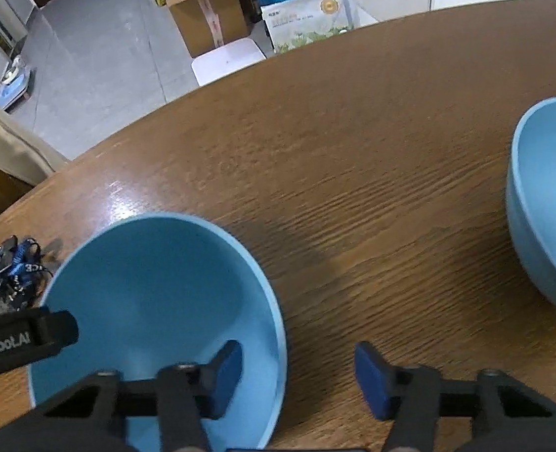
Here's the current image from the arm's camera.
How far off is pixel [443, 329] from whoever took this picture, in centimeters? 19.9 centimetres
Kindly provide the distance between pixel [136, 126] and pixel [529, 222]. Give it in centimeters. 33.4 centimetres
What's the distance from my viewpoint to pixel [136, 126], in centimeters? 33.5 centimetres
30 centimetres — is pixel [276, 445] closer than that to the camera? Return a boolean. true
